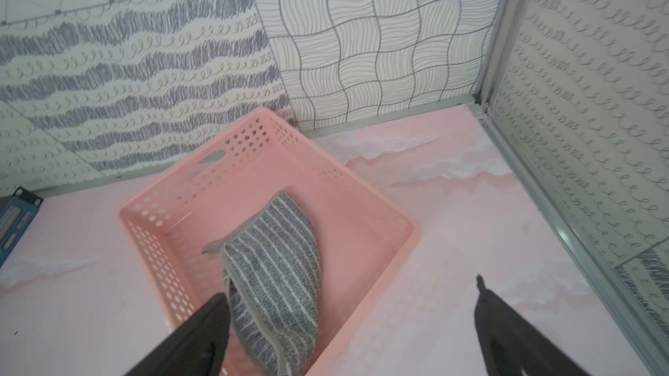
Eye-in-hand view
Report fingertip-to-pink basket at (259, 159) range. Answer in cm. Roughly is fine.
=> 44 centimeters
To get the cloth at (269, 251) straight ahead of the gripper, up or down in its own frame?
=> down
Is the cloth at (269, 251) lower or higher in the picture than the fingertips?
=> higher
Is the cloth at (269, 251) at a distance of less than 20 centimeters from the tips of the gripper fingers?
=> no
